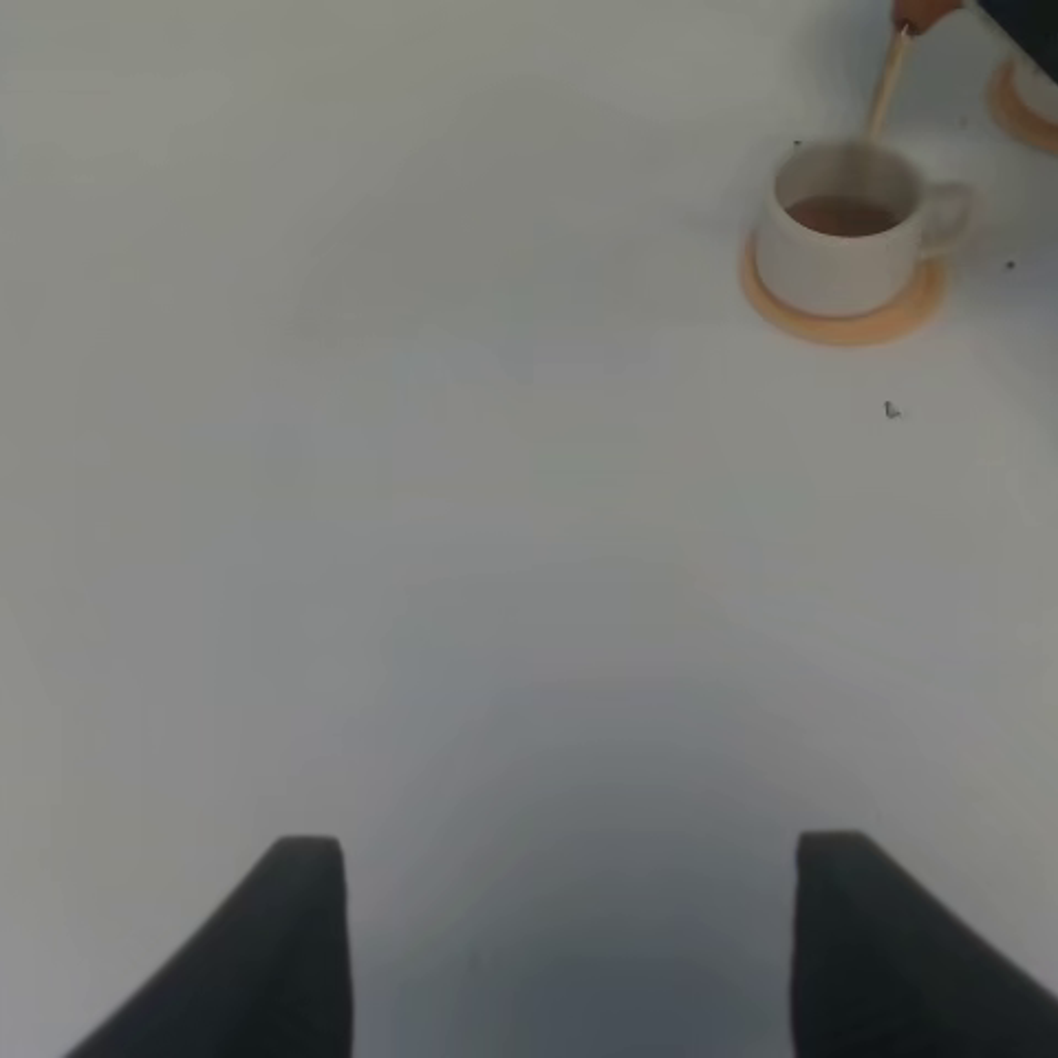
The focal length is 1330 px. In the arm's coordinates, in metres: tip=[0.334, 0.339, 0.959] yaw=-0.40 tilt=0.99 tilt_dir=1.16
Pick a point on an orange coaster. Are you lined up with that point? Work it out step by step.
Orange coaster: at (836, 333)
Where the gripper would land if lowered vertically: below the image
Offset right in the image ≈ 0.081 m
Offset up in the image ≈ 0.205 m
Image right, in the arm's axes = (cos(yaw), sin(yaw)) = (cos(-0.40), sin(-0.40)) = (0.921, -0.389)
Image up, in the arm's axes = (-sin(yaw), cos(yaw)) = (0.389, 0.921)
Move = offset right * image right + offset up * image up = 0.081 * (0.921, -0.389) + 0.205 * (0.389, 0.921) = (0.154, 0.157) m
New position = tip + move = (0.334, 0.339) + (0.154, 0.157) = (0.488, 0.496) m
Distance to move = sqrt(0.154^2 + 0.157^2) = 0.220 m
Lined up (within 0.02 m)? 0.220 >= 0.02, so no
